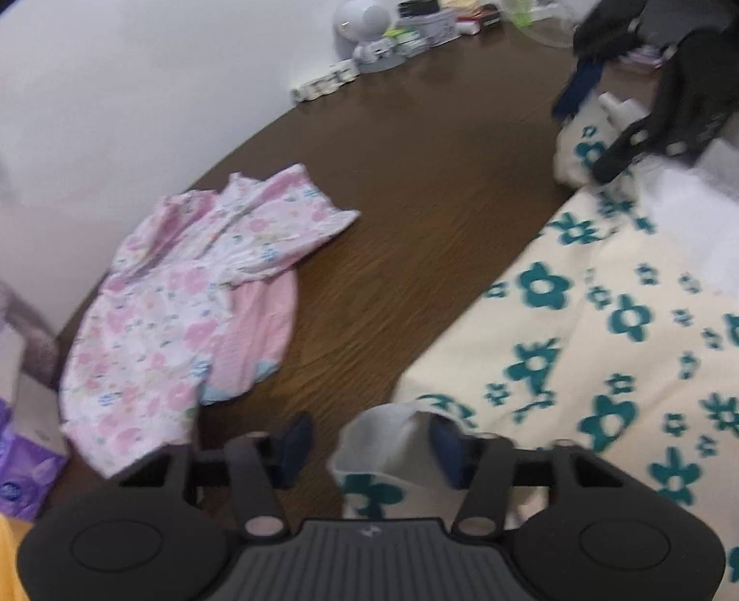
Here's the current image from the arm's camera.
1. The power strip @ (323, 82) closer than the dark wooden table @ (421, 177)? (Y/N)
N
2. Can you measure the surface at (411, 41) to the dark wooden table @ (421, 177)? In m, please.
0.420
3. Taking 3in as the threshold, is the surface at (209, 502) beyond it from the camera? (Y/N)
Y
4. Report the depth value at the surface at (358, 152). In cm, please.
34.1
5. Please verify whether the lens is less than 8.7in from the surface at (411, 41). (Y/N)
N
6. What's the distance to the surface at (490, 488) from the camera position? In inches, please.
2.8
